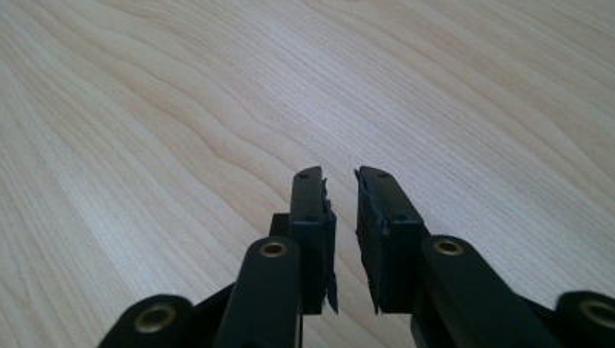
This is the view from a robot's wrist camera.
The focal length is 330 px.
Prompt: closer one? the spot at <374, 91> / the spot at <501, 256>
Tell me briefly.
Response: I'd say the spot at <501, 256>.

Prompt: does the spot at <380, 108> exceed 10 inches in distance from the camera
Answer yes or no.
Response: no

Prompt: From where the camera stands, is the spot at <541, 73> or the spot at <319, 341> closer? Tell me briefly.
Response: The spot at <319, 341> is closer.

